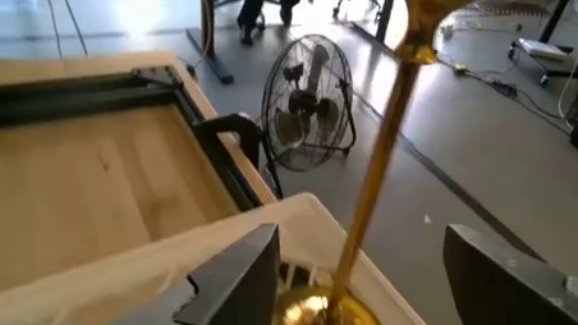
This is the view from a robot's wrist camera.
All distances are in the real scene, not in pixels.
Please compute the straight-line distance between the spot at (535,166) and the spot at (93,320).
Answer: My estimate is 225.8 centimetres.
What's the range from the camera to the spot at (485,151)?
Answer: Its depth is about 206.5 centimetres.
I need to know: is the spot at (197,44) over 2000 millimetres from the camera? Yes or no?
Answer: Yes
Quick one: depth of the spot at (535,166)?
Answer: Maybe 200.7 centimetres.
